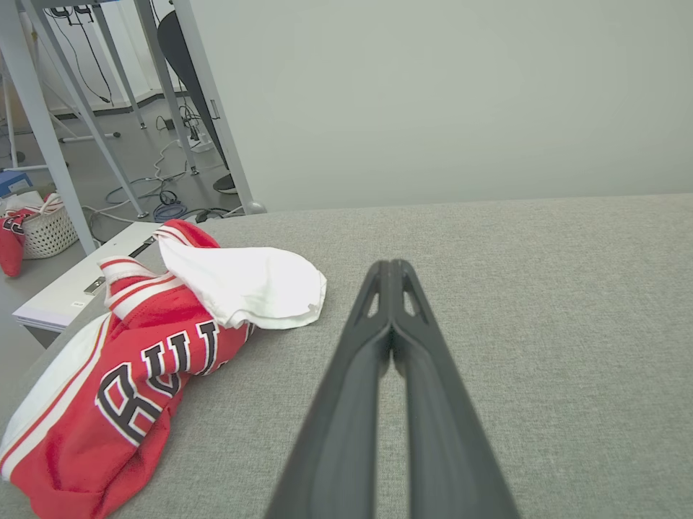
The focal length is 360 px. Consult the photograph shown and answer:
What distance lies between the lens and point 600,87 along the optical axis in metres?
0.51

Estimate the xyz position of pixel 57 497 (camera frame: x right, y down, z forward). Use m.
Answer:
(-0.161, 0.133, 0.203)

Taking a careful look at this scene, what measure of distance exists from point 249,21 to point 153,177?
4.228 feet

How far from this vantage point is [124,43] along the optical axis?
8.959ft

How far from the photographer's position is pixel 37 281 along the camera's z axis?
1.11 metres

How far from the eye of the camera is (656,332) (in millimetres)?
240

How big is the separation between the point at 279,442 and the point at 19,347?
1.01 m

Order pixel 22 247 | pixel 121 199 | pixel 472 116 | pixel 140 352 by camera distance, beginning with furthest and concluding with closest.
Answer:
1. pixel 121 199
2. pixel 22 247
3. pixel 472 116
4. pixel 140 352

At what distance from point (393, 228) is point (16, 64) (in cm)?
95.2

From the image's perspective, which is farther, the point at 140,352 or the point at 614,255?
the point at 614,255

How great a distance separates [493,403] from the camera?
22.4 cm

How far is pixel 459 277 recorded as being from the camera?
31.6 cm

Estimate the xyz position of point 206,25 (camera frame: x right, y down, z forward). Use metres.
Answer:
(-0.223, -0.374, 0.559)

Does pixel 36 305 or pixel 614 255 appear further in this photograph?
pixel 36 305

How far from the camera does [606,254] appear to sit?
0.31m

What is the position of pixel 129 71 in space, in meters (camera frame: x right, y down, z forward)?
(-1.700, -1.479, 2.803)

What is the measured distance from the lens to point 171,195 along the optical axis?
1.45 m

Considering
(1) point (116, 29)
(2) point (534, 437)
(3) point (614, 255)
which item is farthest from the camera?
(1) point (116, 29)

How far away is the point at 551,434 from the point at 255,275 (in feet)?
0.76

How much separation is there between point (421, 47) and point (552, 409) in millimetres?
527

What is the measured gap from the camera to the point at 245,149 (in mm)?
694

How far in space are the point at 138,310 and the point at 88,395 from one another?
60mm

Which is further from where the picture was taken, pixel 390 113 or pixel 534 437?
pixel 390 113
